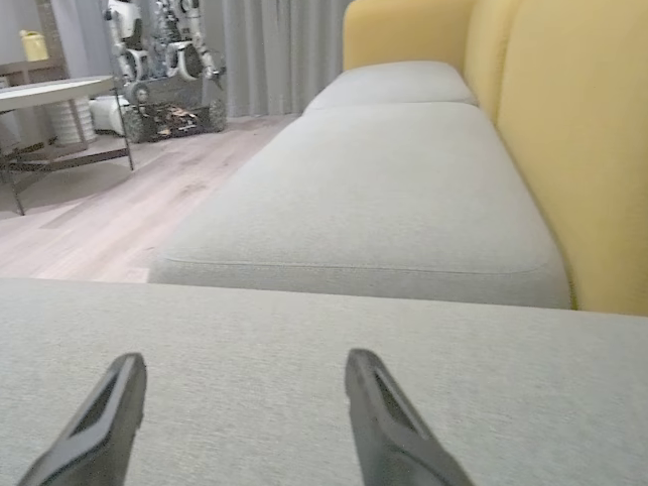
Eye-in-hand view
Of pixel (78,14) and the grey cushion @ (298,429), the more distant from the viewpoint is pixel (78,14).
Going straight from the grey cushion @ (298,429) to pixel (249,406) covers 0.04 meters.
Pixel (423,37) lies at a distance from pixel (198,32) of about 1.49 meters.
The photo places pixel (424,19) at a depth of 2.75 meters.
